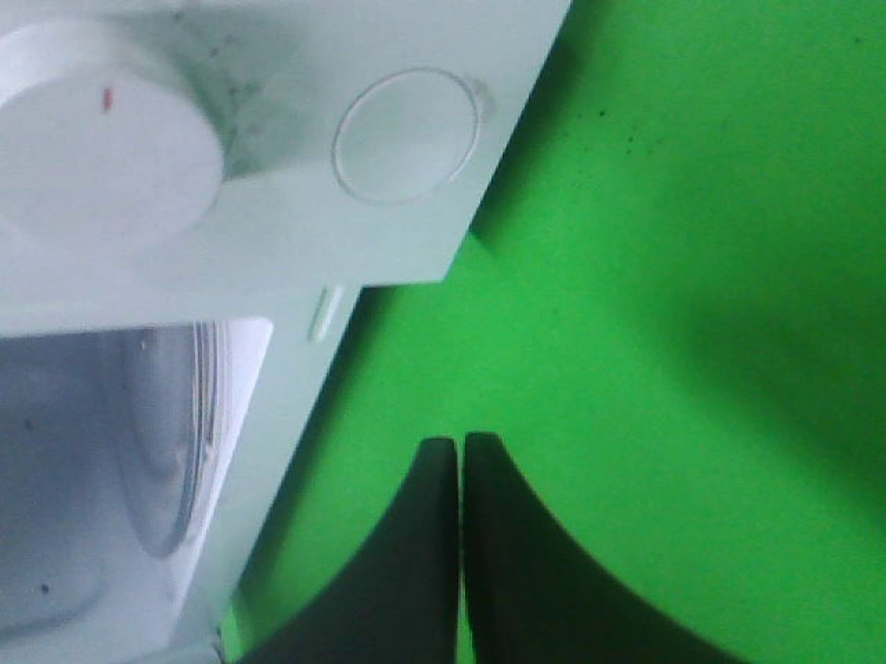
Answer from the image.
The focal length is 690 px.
**Question:** need width of the round button @ [407, 137]
Answer in m.
**Answer:** 0.030 m

**Question:** Compute the depth of the round button @ [407, 137] in camera coordinates. Answer in m.
**Answer:** 0.136 m

